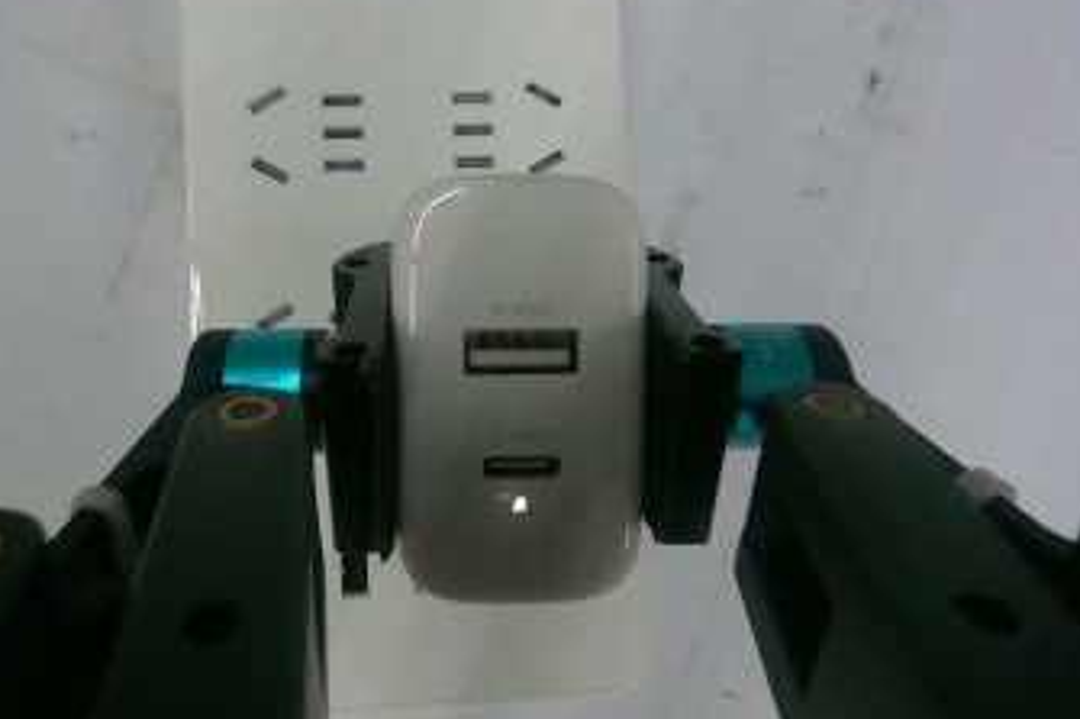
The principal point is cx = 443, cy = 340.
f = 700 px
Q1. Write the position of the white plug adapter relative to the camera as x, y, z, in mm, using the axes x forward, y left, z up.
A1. 93, -10, 12

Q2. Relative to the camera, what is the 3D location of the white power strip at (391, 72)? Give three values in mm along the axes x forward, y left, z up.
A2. 136, 10, 52

